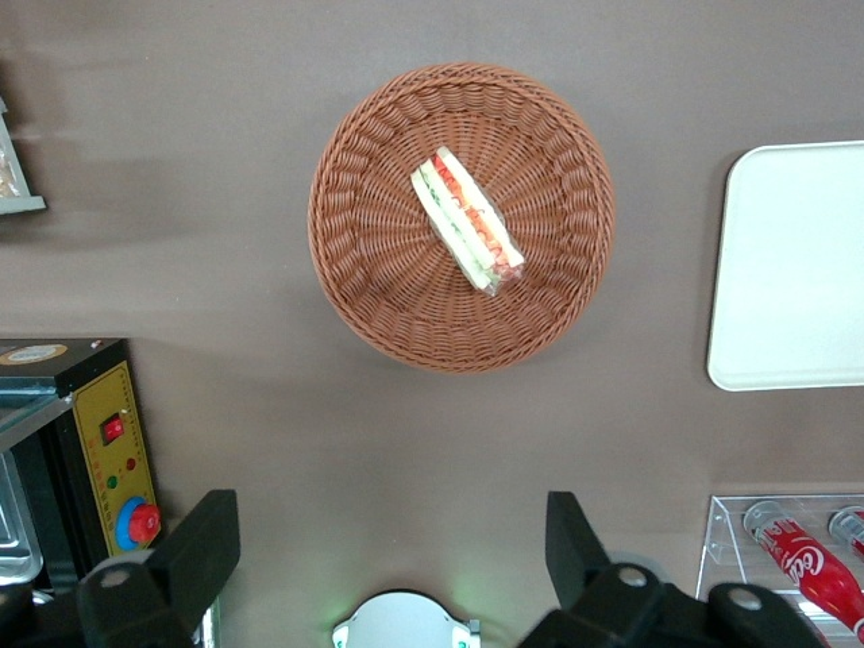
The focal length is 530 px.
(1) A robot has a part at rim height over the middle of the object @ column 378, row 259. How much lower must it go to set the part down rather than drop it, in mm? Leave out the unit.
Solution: 44
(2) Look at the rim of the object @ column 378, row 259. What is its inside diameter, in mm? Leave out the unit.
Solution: 274
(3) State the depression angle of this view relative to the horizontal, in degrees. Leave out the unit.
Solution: 73
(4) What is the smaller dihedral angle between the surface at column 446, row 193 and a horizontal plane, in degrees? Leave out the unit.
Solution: 43
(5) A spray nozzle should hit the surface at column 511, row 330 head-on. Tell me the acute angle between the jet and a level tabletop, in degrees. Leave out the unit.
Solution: 37
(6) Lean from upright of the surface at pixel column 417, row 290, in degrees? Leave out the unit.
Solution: 88
